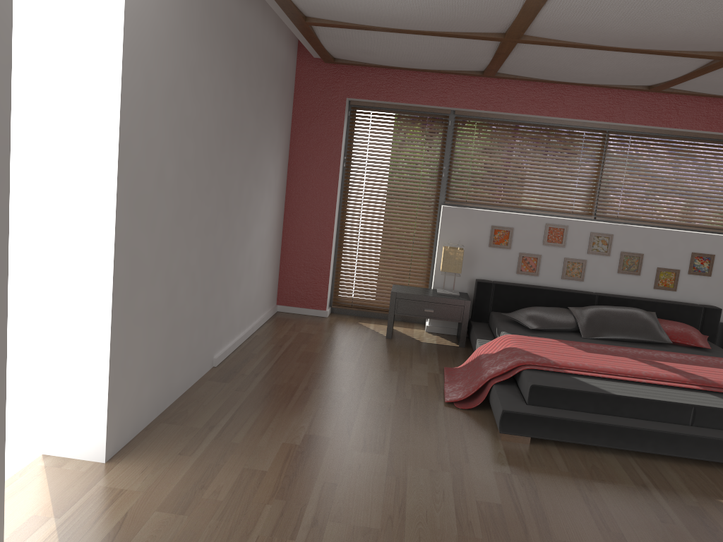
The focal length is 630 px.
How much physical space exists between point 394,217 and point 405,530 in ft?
12.9

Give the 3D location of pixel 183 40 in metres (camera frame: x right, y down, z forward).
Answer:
(-0.90, -1.17, 3.17)

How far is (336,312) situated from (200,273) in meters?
2.64

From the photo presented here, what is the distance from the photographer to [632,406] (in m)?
3.58

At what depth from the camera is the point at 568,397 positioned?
11.8ft

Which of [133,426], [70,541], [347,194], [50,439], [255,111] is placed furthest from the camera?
[347,194]

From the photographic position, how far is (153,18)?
281 centimetres

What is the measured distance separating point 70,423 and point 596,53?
3.83m

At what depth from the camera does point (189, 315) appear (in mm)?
3724

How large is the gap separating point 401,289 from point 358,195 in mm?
1102

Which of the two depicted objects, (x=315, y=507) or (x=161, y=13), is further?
(x=161, y=13)

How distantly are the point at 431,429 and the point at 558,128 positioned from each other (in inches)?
137

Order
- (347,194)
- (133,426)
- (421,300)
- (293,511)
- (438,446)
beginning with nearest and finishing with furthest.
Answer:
(293,511) → (133,426) → (438,446) → (421,300) → (347,194)

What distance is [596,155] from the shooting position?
593cm

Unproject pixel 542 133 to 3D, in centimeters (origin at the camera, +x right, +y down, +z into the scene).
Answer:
(170, -129, 589)

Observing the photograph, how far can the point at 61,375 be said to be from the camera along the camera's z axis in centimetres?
280

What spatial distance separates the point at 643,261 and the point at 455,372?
2300 mm

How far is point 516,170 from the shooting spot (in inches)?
234

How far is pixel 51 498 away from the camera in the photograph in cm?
251

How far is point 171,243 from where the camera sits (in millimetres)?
3316

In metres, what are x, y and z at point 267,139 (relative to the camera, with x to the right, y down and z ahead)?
(-0.76, -1.07, 5.10)

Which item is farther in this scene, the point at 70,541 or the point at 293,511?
the point at 293,511

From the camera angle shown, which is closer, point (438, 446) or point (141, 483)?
point (141, 483)
